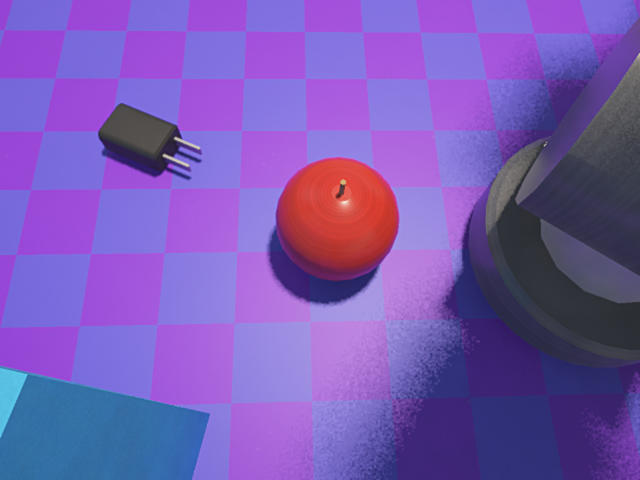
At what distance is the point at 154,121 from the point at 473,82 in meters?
0.204

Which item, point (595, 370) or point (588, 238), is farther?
point (595, 370)

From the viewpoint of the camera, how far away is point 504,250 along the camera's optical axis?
237 mm

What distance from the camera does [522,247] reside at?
237 mm

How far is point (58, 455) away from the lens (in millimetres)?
95

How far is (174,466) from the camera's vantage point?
0.188 meters

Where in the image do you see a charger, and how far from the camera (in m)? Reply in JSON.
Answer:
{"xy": [144, 138], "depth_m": 0.272}

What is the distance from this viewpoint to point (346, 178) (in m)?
0.223

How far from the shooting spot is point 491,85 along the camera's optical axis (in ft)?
1.043

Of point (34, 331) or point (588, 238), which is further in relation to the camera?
point (34, 331)

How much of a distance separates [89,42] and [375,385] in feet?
0.930

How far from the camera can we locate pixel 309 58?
32.1 cm

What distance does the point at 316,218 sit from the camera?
218 millimetres

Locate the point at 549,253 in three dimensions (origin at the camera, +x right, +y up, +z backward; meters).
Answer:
(0.113, -0.007, -0.237)

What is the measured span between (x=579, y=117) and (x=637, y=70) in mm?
38

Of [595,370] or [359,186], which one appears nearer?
[359,186]

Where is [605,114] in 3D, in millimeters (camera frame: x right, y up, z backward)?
(90, 40, -152)

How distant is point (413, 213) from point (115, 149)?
177 mm
